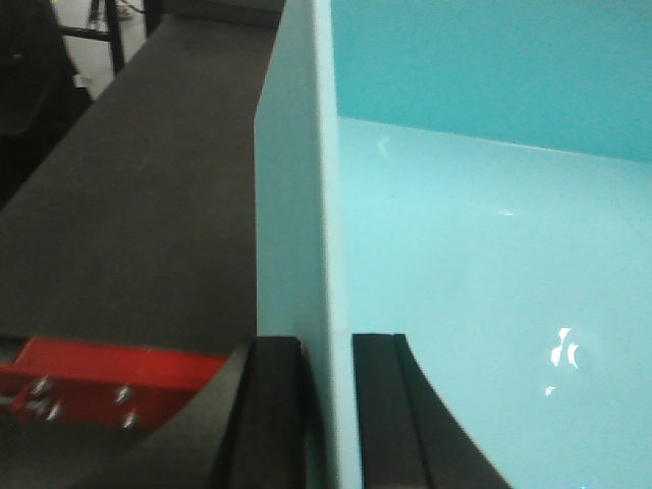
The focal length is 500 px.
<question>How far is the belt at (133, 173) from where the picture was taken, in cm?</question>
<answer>about 72.2 cm</answer>
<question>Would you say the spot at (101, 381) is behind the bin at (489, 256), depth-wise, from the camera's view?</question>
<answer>yes</answer>
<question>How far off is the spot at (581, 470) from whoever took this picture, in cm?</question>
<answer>about 20.7 cm</answer>
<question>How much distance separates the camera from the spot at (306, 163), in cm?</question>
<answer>about 13.8 cm</answer>
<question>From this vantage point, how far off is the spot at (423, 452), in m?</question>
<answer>about 0.075 m</answer>
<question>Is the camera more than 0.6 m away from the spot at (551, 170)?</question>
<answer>no</answer>
